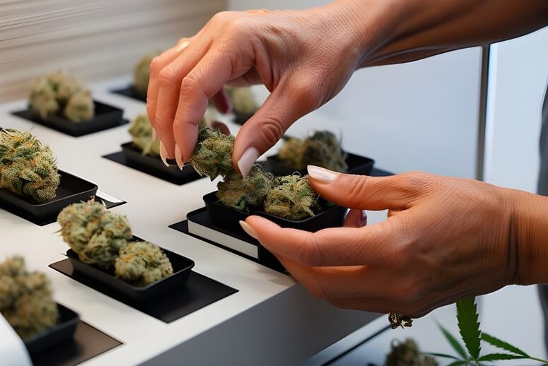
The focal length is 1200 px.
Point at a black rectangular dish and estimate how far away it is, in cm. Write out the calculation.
Position in the image: (133, 290)
Endpoints: (72, 268), (187, 278)
Size in pixels = sqrt((187 - 72)^2 + (278 - 268)^2) = 115 px
True size ≈ 7.0 cm
Depth = focal length * true size / size in pixels = 1200 * 7.0 / 115 = 73.0 cm
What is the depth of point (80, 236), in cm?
73.4
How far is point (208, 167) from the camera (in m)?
0.808
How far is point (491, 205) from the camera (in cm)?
73.9
